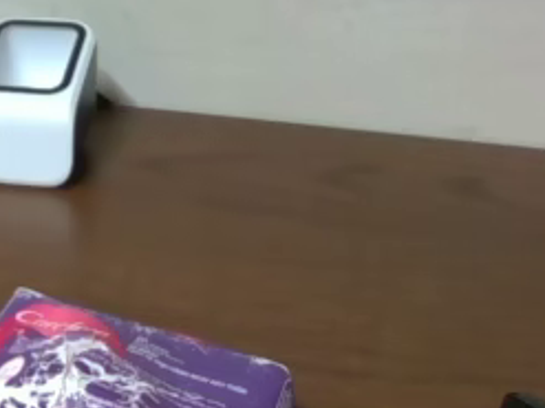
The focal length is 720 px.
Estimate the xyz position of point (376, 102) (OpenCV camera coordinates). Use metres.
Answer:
(0.076, -0.078, 0.585)

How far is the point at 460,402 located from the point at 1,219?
0.917 ft

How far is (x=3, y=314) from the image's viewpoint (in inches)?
10.76

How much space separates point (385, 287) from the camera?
0.418 m

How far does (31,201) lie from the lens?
456mm

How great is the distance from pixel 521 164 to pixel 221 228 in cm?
24.5

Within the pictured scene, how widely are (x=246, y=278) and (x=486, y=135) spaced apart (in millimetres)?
270

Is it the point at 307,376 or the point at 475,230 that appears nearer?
the point at 307,376

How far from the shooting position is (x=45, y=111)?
0.442 m

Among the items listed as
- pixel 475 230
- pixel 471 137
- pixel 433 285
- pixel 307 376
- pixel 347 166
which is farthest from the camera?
pixel 471 137

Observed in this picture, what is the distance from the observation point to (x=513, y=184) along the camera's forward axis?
543 mm

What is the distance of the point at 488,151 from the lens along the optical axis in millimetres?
587

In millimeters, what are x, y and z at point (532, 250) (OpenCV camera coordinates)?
(151, 28, 470)

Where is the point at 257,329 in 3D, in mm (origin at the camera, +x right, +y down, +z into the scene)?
(-9, 65, 374)

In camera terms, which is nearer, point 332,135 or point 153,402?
point 153,402

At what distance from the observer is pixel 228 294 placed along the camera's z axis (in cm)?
39.6

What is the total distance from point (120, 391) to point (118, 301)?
14.3cm

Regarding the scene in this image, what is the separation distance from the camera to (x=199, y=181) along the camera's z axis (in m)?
0.502

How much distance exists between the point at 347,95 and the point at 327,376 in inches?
11.29

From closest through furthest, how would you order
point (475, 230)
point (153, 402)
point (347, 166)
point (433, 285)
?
point (153, 402), point (433, 285), point (475, 230), point (347, 166)

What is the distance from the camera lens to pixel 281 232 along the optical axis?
1.496ft

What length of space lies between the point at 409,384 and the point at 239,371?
0.378 ft

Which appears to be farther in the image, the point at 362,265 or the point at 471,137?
the point at 471,137
